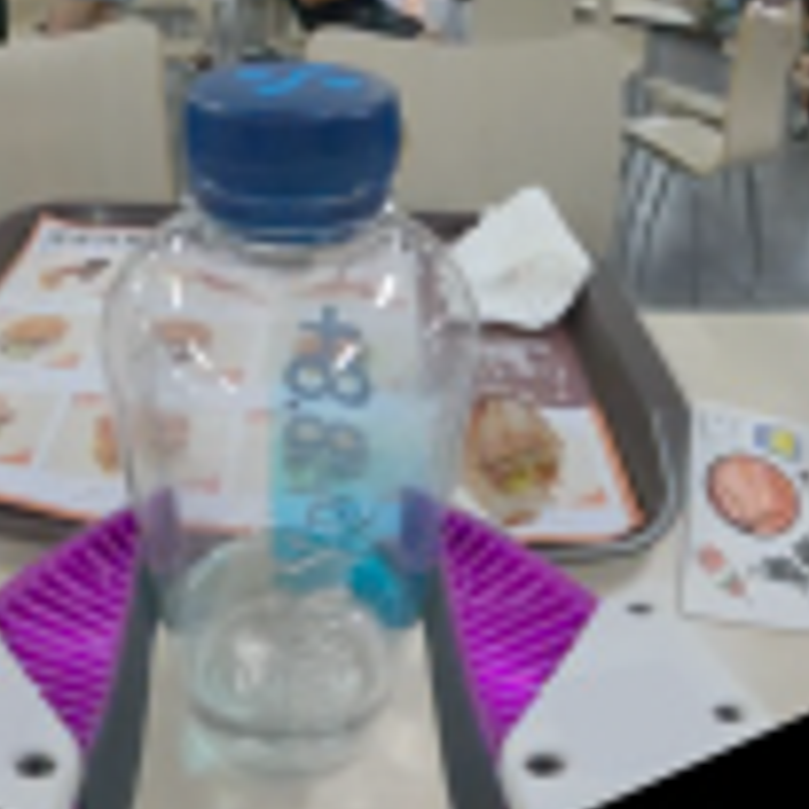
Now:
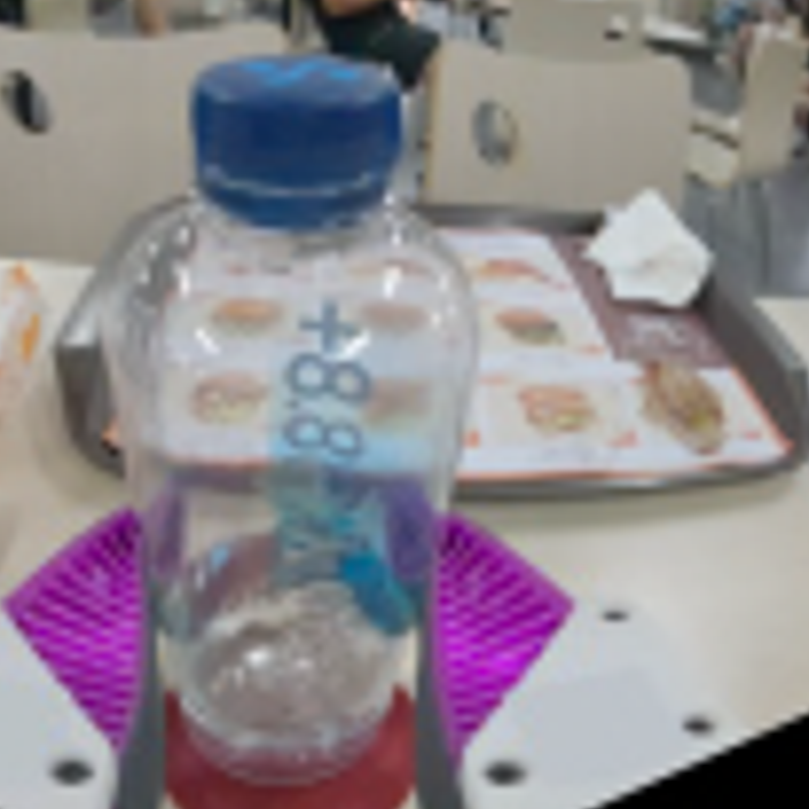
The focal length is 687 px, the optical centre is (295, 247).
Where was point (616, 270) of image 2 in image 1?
[475, 283]
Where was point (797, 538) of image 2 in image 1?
hidden
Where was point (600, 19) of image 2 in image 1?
out of view
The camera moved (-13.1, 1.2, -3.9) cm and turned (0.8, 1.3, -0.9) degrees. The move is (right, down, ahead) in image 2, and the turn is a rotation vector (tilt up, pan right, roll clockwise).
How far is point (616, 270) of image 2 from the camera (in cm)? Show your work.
In image 1: (475, 283)
Lens distortion: too large to triangulate
Depth by eye ~ 45.5 cm
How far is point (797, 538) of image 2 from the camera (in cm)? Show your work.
In image 1: hidden, so can't triangulate
Depth by eye ~ 24.5 cm
